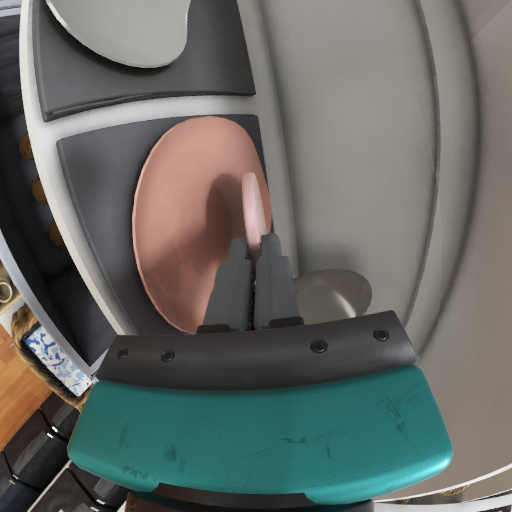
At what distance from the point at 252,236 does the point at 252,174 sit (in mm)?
51

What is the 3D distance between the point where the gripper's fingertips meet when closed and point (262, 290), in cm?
5.7

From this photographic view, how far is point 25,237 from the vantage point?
258mm

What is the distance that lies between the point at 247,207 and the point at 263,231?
0.04 metres

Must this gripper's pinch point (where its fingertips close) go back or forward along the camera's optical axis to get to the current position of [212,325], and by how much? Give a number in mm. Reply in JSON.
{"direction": "back", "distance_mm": 71}

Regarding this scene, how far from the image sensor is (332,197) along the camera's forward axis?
1.190 feet

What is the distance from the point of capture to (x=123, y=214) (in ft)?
0.40

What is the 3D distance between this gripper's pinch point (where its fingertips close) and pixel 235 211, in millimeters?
82

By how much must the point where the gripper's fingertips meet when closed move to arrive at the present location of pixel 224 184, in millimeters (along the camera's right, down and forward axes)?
(-29, -62, 47)

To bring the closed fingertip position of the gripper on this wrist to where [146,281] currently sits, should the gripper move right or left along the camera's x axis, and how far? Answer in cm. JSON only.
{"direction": "left", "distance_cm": 6.5}

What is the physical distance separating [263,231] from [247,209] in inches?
1.61

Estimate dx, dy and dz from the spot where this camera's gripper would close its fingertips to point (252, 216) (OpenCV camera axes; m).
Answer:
(-0.003, -0.022, -0.017)

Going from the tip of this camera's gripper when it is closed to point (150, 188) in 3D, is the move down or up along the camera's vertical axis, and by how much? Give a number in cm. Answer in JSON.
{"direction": "up", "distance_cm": 3.8}

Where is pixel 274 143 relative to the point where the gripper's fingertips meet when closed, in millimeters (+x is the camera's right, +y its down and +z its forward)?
(25, -160, 159)

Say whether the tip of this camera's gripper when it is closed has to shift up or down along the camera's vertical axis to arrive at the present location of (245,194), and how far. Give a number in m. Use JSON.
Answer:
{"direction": "up", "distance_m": 0.037}

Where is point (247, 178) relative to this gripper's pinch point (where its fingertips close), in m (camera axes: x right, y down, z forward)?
(-0.007, -0.050, -0.002)

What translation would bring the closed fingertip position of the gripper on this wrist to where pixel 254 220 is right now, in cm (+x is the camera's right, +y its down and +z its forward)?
(-0.2, -2.0, -1.7)

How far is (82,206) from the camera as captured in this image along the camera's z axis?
97 millimetres

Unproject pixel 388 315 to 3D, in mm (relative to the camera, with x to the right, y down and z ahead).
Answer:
(39, 18, 61)

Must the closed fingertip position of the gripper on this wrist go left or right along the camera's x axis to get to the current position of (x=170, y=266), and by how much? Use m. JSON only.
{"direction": "left", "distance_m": 0.058}
